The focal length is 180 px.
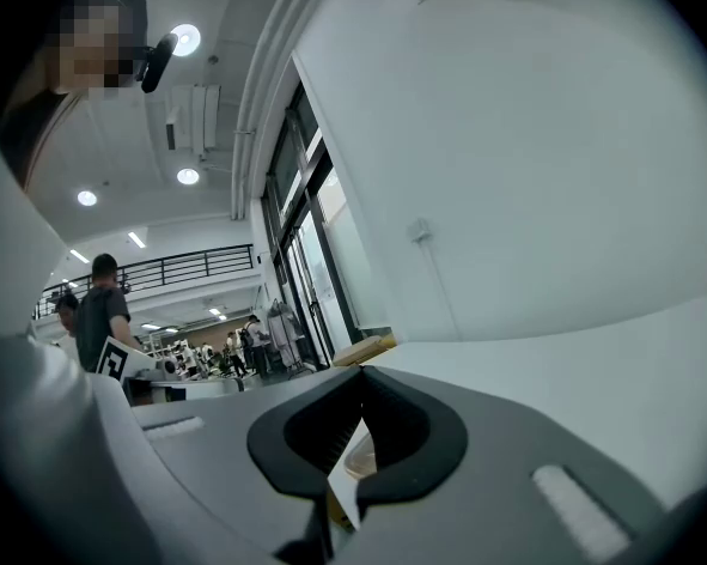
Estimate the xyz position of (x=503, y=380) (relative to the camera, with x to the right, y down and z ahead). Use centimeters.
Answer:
(35.9, 24.0, 32.6)

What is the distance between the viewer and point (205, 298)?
4747 mm

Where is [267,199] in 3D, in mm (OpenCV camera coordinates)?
(-2429, -2312, 4509)

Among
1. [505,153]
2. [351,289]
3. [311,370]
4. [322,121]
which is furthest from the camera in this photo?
[311,370]

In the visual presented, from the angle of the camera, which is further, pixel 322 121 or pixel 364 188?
pixel 322 121

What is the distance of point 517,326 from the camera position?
0.487 m

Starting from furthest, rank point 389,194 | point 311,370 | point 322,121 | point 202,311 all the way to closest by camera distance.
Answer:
1. point 202,311
2. point 311,370
3. point 322,121
4. point 389,194

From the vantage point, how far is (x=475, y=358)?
48.4 cm

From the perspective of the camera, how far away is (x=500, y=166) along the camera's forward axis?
0.431 m

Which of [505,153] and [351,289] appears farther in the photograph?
[351,289]

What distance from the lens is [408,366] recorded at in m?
0.630

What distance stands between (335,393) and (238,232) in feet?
20.773

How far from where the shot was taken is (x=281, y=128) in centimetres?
292.7

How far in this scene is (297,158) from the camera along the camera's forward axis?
2.413 m

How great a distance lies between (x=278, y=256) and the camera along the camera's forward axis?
4115mm

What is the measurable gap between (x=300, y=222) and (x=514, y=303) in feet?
9.353

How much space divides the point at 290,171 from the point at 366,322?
3113 mm

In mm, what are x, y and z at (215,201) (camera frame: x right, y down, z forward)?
(-4360, -2508, 4609)

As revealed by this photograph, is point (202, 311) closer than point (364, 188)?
No

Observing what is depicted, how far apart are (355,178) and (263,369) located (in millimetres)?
4466

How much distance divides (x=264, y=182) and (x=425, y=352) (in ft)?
17.811

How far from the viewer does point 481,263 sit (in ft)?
1.874

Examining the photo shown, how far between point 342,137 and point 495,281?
128.1 centimetres
